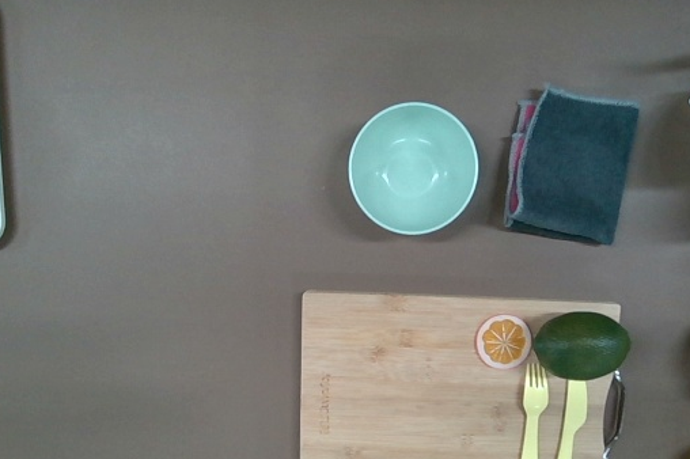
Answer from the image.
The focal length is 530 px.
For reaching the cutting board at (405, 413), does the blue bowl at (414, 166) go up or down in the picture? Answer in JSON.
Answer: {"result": "down"}
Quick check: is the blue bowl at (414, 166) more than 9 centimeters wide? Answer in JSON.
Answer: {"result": true}
